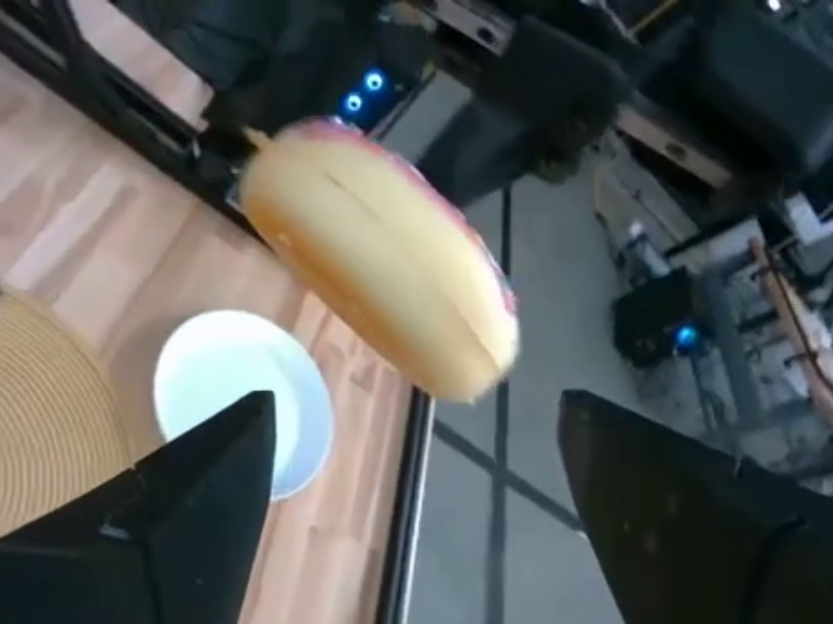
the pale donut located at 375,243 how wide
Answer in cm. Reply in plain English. Approximately 3.4 cm.
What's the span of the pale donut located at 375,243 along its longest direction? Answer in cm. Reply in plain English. I'd say 7.5 cm.
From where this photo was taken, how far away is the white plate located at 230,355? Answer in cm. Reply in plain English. Roughly 60.7 cm from the viewpoint.
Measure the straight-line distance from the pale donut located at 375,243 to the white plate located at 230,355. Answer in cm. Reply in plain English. Estimated: 51.3 cm.
